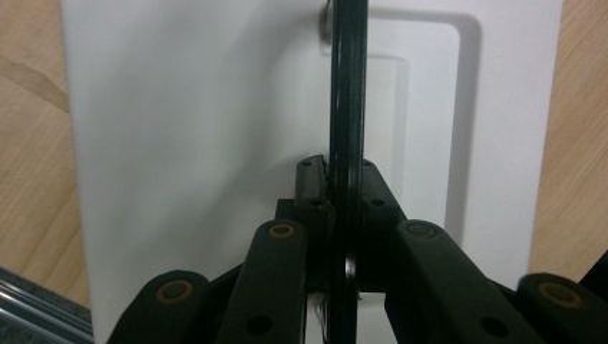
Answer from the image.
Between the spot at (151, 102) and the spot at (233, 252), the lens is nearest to the spot at (151, 102).
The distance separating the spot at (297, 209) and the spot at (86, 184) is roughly 11.0 cm.
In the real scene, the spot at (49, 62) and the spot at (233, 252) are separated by 11.2 cm, point to point.
